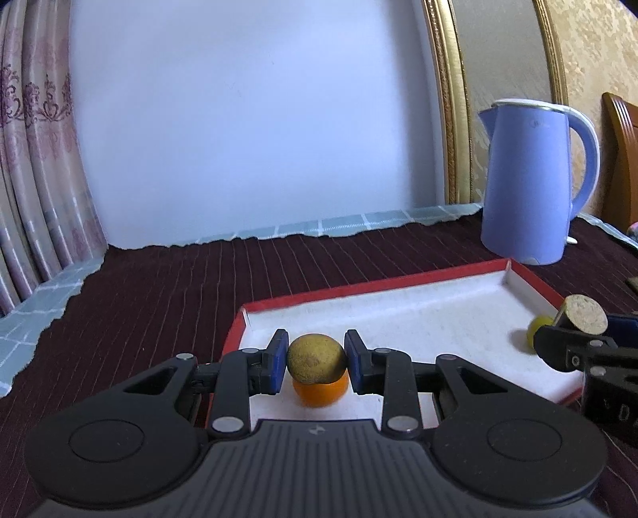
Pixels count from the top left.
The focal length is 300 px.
Q1. The surface at (242, 125) — depth? Use centimetres.
A1. 76.3

Q2. Where in the image do you see a small brownish-yellow round fruit, and how far from the camera (in centimetres)?
A2. (316, 360), 12.7 cm

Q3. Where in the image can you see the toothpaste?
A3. Not in this picture.

Q4. Tell me the distance from the camera to the surface at (162, 216). Use centimetres.
A4. 90.6

Q5. What's the distance from my viewpoint to the red-rimmed white tray located at (398, 311)? Use centimetres.
A5. 30.2

Q6. The orange fruit vs the surface at (213, 276): is the first one nearer the camera? Reply YES or NO.
A6. YES.

